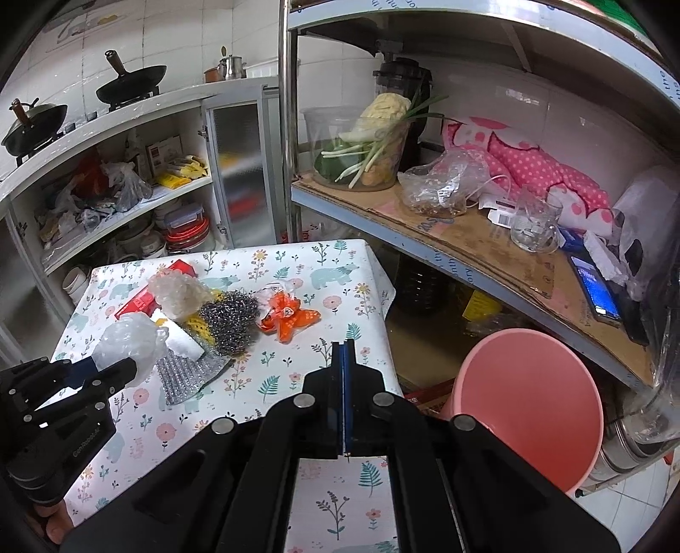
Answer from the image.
Operator: How far does pixel 439,300 lie from the point of view of this shot?
Robot: 30 in
Operator: Which is at a greater distance from the camera, pixel 505,239 or pixel 419,335?
Robot: pixel 419,335
Operator: Under 8 in from the camera, pixel 440,186?
Robot: nope
Operator: Report the depth difference of pixel 213,161 with respect to pixel 298,302.
Robot: 19 in
Operator: Could you estimate how far pixel 284,168 is from the camera?
Robot: 21 in
Operator: What's the 3D distance pixel 284,168 to pixel 440,186?
Robot: 13 in
